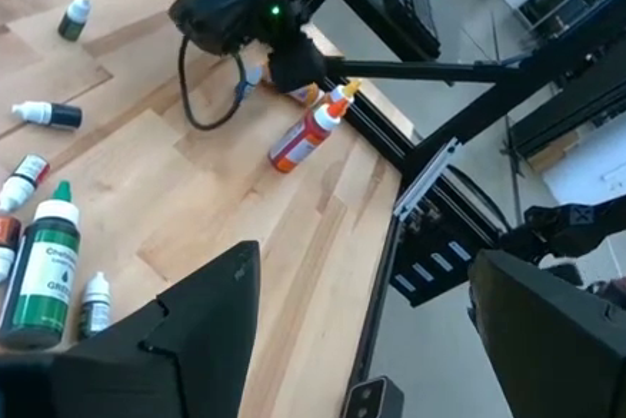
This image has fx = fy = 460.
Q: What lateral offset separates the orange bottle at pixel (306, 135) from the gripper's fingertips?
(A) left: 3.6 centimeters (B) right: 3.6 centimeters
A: (A) left: 3.6 centimeters
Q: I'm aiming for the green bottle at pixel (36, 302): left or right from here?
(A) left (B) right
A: (A) left
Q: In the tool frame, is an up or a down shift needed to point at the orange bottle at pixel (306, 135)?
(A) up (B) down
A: (B) down
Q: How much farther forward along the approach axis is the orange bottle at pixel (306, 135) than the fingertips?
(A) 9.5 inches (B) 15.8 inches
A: (B) 15.8 inches
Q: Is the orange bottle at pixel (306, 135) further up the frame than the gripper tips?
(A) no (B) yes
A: (B) yes
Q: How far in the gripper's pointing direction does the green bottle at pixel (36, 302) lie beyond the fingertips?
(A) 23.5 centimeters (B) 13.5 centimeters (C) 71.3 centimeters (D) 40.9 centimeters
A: (B) 13.5 centimeters
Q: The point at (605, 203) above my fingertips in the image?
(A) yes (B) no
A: (A) yes
